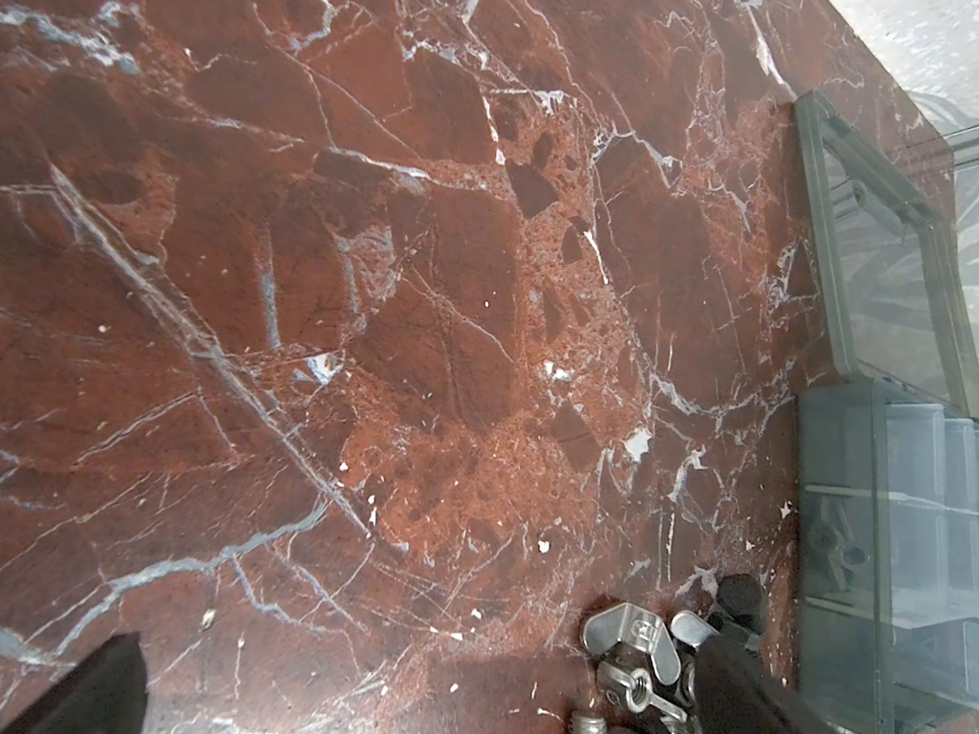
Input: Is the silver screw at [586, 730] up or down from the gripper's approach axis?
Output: down
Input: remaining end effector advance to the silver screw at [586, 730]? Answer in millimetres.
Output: 74
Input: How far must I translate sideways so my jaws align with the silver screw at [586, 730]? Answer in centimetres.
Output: 7 right
